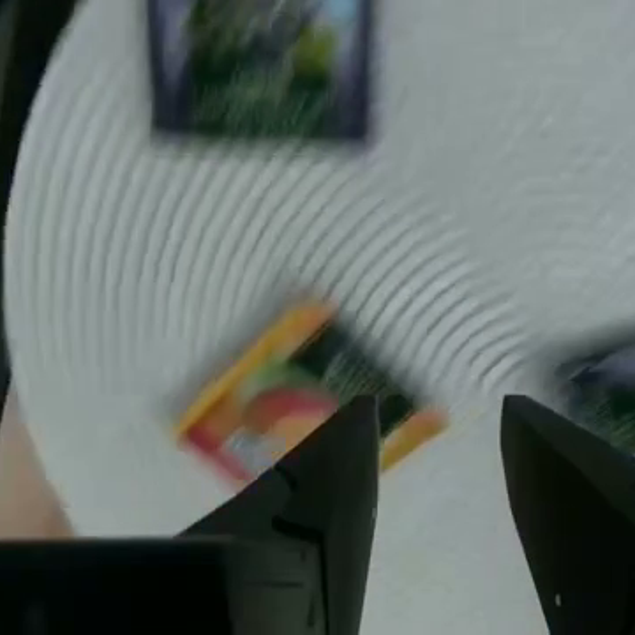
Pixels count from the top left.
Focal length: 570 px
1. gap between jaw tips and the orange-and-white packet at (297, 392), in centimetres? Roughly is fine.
about 9 centimeters
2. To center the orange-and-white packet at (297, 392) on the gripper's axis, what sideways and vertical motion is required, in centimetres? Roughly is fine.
left 4 centimeters, then down 3 centimeters
